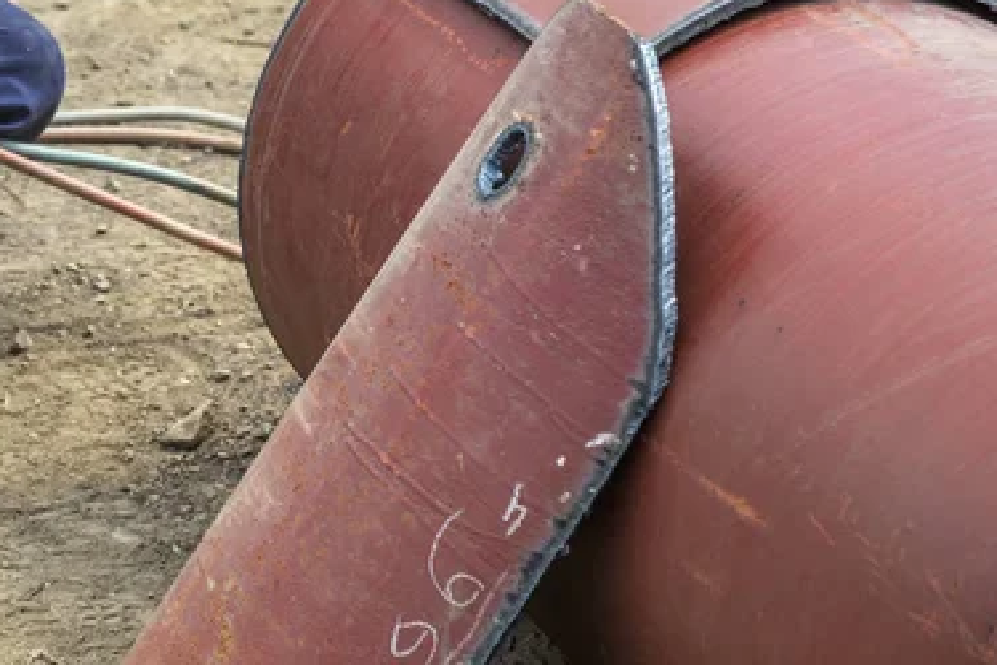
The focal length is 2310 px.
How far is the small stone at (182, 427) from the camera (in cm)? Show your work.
Endpoints: (157, 442), (213, 404)
True span ≈ 10.3 cm
Span in the image = sqrt((213 - 157)^2 + (442 - 404)^2) = 68 px
Distance = focal length * true span / span in the image = 2310 * 10.3 / 68 = 349.9 cm
